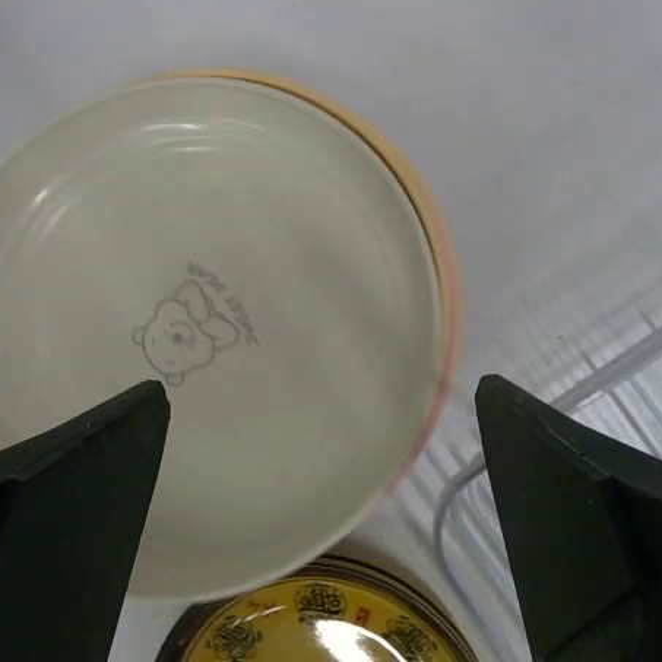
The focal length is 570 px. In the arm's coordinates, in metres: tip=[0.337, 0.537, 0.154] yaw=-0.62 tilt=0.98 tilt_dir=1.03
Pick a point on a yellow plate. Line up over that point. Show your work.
Yellow plate: at (310, 630)
Spot straight below the gripper: (350, 382)
Offset right in the picture ≈ -0.019 m
Offset up in the picture ≈ -0.106 m
Picture right, in the arm's axes = (cos(yaw), sin(yaw)) = (cos(-0.62), sin(-0.62)) = (0.814, -0.581)
Picture up, in the arm's axes = (-sin(yaw), cos(yaw)) = (0.581, 0.814)
Move = offset right × picture right + offset up × picture up = -0.019 × (0.814, -0.581) + (-0.106) × (0.581, 0.814) = (-0.077, -0.075) m
Target = tip + move = (0.337, 0.537) + (-0.077, -0.075) = (0.260, 0.462) m
Distance to move = √((-0.077)² + (-0.075)²) = 0.107 m
Lined up before moving (within 0.02 m)? 0.107 ≥ 0.02, so no
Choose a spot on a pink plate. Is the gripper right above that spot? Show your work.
Pink plate: at (447, 304)
Spot straight below the gripper: (350, 382)
Offset right in the picture ≈ 0.041 m
Offset up in the picture ≈ 0.030 m
Picture right, in the arm's axes = (cos(yaw), sin(yaw)) = (cos(-0.62), sin(-0.62)) = (0.814, -0.581)
Picture up, in the arm's axes = (-sin(yaw), cos(yaw)) = (0.581, 0.814)
Move = offset right × picture right + offset up × picture up = 0.041 × (0.814, -0.581) + 0.030 × (0.581, 0.814) = (0.051, 0.001) m
Target = tip + move = (0.337, 0.537) + (0.051, 0.001) = (0.388, 0.538) m
Distance to move = √(0.051² + 0.001²) = 0.051 m
Lined up (within 0.02 m)? 0.051 ≥ 0.02, so no
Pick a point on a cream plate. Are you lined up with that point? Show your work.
Cream plate: at (91, 253)
Spot straight below the gripper: (350, 382)
Offset right in the picture ≈ -0.116 m
Offset up in the picture ≈ 0.059 m
Picture right, in the arm's axes = (cos(yaw), sin(yaw)) = (cos(-0.62), sin(-0.62)) = (0.814, -0.581)
Picture up, in the arm's axes = (-sin(yaw), cos(yaw)) = (0.581, 0.814)
Move = offset right × picture right + offset up × picture up = -0.116 × (0.814, -0.581) + 0.059 × (0.581, 0.814) = (-0.060, 0.115) m
Target = tip + move = (0.337, 0.537) + (-0.060, 0.115) = (0.277, 0.652) m
Distance to move = √((-0.060)² + 0.115²) = 0.130 m
Lined up (within 0.02 m)? 0.130 ≥ 0.02, so no
